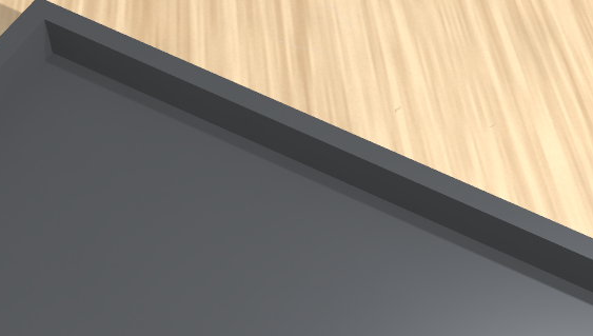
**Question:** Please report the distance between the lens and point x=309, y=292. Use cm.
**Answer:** 13.5 cm.

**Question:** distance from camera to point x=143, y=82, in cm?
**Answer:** 15.0 cm.

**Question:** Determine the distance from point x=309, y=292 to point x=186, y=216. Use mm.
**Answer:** 32 mm.

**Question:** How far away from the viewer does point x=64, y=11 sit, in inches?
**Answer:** 5.8 in.

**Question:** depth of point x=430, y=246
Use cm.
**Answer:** 14.6 cm.

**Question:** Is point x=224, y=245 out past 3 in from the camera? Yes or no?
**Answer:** Yes.

